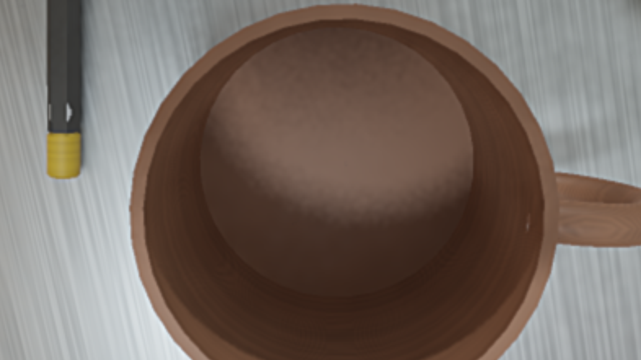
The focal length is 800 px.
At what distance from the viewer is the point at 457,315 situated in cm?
20.2

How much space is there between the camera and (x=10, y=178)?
0.830 feet

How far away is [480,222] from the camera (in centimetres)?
22.7

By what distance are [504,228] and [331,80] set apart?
7.3 centimetres

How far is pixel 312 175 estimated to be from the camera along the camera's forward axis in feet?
0.815

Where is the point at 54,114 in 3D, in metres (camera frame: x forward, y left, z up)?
(0.240, 0.081, 0.020)

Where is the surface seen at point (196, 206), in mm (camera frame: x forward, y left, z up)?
(234, 36, -8)

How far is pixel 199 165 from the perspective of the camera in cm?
24.7

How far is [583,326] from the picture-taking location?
26.0 cm

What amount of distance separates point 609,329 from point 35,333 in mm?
185

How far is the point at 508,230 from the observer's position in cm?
19.8

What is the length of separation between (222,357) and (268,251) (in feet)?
0.244

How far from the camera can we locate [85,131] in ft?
0.822
